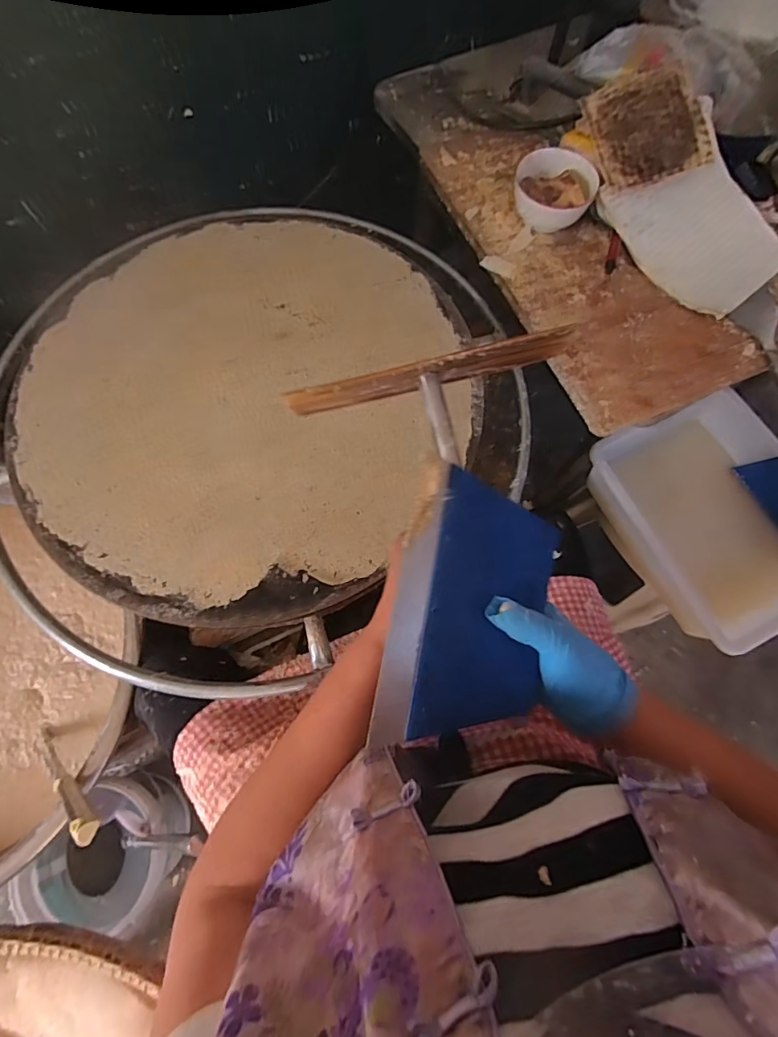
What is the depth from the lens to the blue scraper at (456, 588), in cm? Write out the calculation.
Opposite edges: (458, 466), (406, 744)
Real span across the line of sight: about 19.9 cm
Span in the image = sqrt((458 - 406)^2 + (744 - 466)^2) = 283 px
Focal length: about 470 px
Depth = focal length * real span / span in the image = 470 * 19.9 / 283 = 33.0 cm
